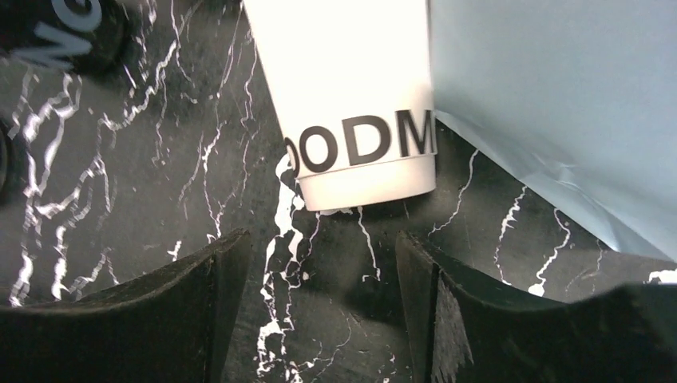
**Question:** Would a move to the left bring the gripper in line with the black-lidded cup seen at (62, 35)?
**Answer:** yes

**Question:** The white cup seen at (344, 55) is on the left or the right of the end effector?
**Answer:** right

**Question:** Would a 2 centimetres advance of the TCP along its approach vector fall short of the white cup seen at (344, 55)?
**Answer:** yes

